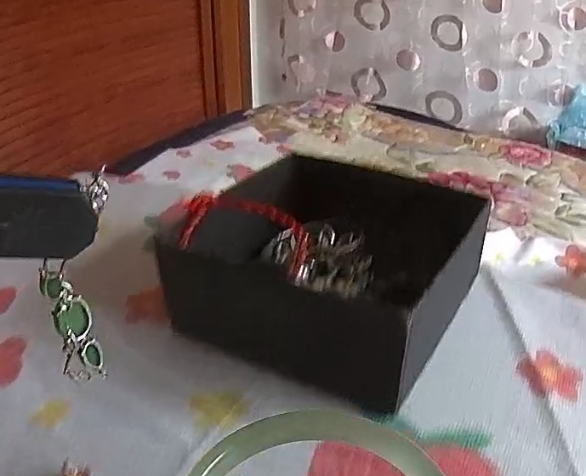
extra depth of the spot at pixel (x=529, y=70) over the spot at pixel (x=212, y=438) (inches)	62.9
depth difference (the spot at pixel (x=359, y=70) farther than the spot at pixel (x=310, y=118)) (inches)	31.0
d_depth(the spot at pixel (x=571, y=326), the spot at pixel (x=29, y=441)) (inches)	2.3
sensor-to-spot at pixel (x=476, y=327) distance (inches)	10.4
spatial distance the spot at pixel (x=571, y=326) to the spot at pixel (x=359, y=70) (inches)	80.9
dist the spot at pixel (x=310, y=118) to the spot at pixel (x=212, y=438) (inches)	48.9
